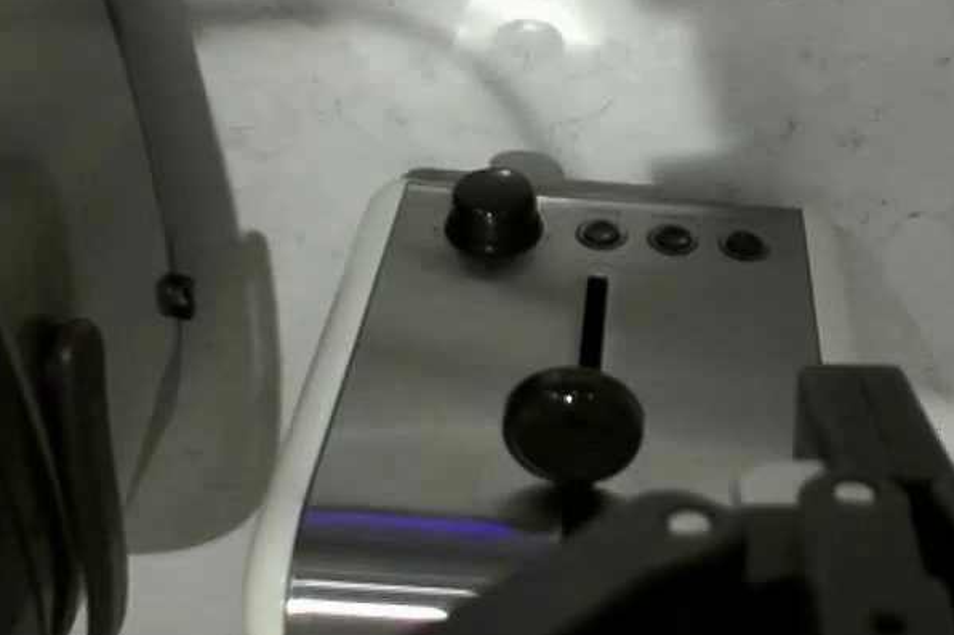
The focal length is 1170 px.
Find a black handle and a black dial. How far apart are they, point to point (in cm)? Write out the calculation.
Black handle: pixel (72, 504), depth ≈ 32.2 cm
Black dial: pixel (492, 211), depth ≈ 34.4 cm
Gap in the image plane ≈ 13.9 cm
Depth gap = 34.4 - 32.2 = 2.2 cm
Total distance = √(gap in the image plane² + depth gap²) = √(13.9² + 2.2²) = 14.1 cm
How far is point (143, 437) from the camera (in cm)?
40.0
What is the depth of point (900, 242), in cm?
42.1
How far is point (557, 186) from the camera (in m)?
0.410
